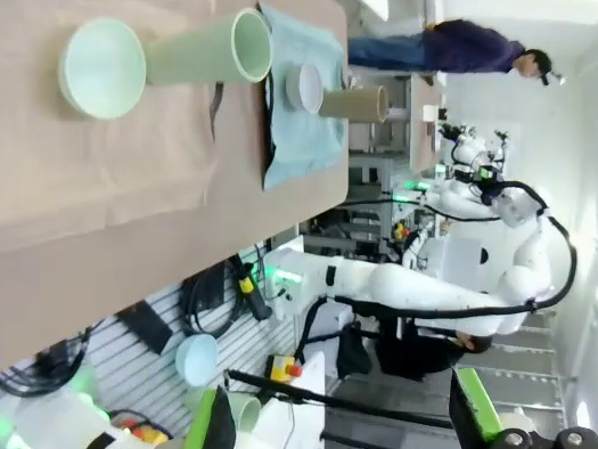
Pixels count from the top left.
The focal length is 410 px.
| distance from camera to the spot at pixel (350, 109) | 102.0 centimetres. |
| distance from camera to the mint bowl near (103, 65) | 43.9 centimetres. |
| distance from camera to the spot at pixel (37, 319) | 43.7 centimetres. |
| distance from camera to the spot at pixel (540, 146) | 395.3 centimetres. |
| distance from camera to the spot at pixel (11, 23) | 33.6 centimetres. |
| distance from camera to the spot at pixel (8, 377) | 47.4 centimetres. |
